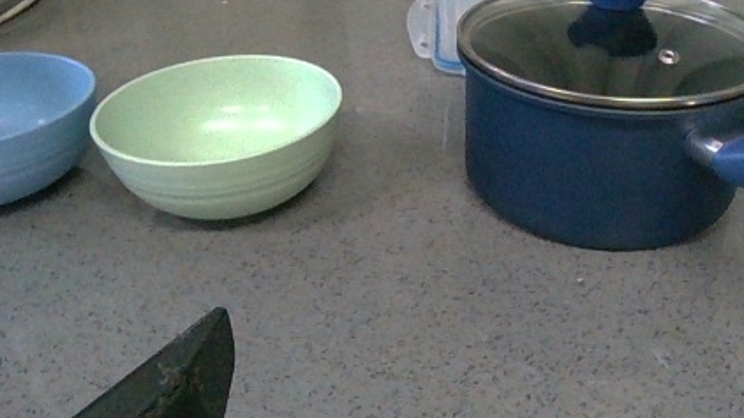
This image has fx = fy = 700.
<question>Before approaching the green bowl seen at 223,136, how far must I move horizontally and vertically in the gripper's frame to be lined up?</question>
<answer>Aligning the claw with the green bowl seen at 223,136 in the tool frame takes 14.9 cm left and 13.0 cm down.</answer>
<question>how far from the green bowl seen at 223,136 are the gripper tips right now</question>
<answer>Around 36.9 cm to the green bowl seen at 223,136.</answer>
